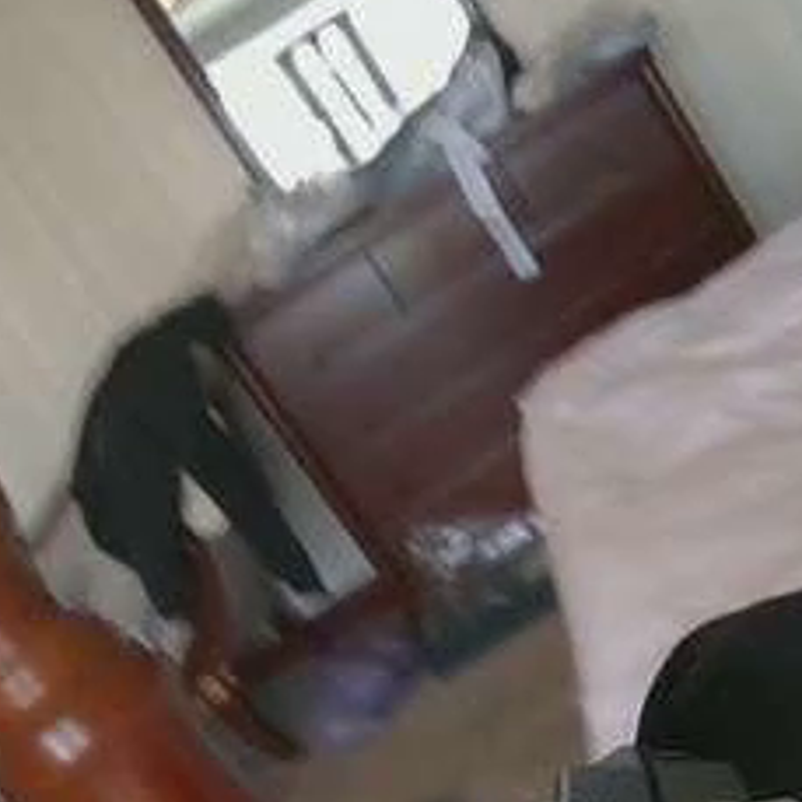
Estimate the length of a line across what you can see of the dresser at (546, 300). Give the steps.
Actual span ≈ 115.8 cm
Opposite edges: (301, 464), (724, 182)
Span in the image = √((724 - 301)² + (464 - 182)²) = 508 px
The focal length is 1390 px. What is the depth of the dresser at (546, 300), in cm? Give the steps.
Distance = focal length × actual span / span in the image = 1390 × 115.8 / 508 = 316.9 cm
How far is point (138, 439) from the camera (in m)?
2.816
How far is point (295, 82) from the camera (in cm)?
340.6
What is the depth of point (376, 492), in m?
3.221
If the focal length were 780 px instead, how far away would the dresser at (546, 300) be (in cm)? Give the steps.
Distance = focal length × actual span / span in the image = 780 × 115.8 / 508 = 177.8 cm
